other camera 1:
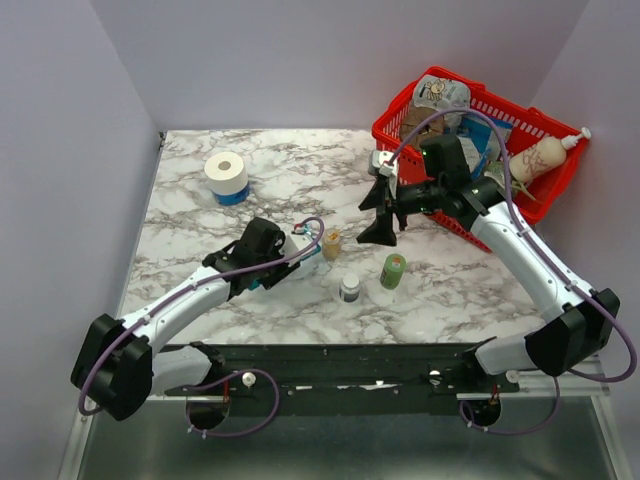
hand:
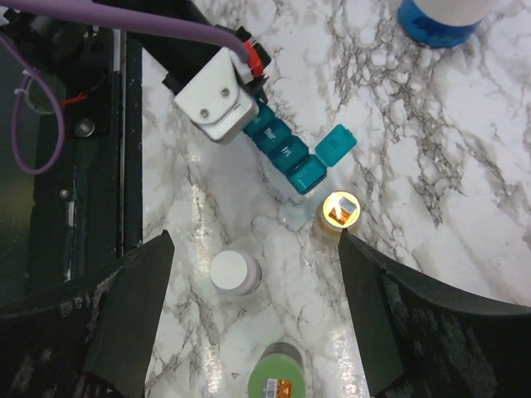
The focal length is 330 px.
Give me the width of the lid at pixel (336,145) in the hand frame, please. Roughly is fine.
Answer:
30 mm
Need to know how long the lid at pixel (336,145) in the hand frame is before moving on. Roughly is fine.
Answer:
43 mm
